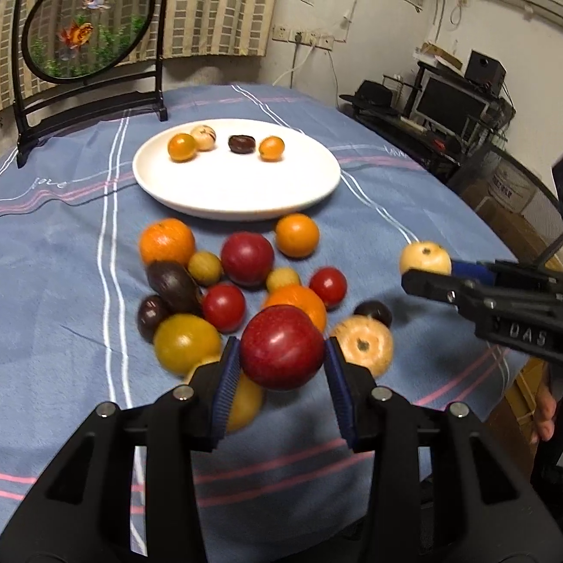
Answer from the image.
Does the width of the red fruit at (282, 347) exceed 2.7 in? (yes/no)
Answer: No.
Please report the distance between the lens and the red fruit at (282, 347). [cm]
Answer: 10.2 cm.
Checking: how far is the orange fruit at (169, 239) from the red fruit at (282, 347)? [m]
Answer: 0.132 m.
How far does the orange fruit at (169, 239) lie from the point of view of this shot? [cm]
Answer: 18.7 cm.
